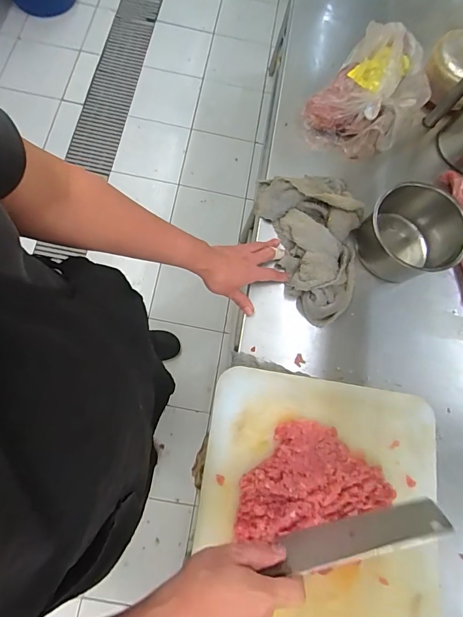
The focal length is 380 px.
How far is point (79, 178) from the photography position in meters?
0.390

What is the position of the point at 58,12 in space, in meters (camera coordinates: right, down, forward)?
(-0.812, -1.391, 1.586)

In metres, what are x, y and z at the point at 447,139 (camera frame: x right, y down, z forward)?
(0.455, -0.361, 0.778)

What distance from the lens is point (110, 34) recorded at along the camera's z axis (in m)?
1.680

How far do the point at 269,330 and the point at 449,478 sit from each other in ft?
1.163

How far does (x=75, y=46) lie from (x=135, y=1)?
432 millimetres

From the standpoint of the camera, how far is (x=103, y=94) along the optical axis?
1642mm

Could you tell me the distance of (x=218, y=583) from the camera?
40.6 cm

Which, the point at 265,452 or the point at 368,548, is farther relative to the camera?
the point at 265,452

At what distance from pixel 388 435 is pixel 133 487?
39.8 centimetres

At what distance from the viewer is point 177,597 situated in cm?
39.6

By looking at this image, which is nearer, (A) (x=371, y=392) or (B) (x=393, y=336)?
(A) (x=371, y=392)

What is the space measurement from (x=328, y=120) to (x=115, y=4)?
192.2 centimetres

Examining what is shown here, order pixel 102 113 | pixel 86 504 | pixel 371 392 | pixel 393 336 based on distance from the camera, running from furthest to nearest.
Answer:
pixel 102 113 → pixel 393 336 → pixel 371 392 → pixel 86 504

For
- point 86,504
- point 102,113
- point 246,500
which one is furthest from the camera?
point 102,113

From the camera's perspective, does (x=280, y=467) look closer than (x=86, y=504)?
No

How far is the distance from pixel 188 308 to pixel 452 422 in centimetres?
98.2

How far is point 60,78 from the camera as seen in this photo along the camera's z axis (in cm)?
166.5

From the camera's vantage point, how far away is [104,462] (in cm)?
30.0

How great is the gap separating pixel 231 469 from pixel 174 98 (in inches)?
65.56

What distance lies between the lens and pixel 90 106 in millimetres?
1630

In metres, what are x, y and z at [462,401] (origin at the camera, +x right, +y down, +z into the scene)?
(0.382, 0.148, 0.665)

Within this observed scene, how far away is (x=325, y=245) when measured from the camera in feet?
2.165
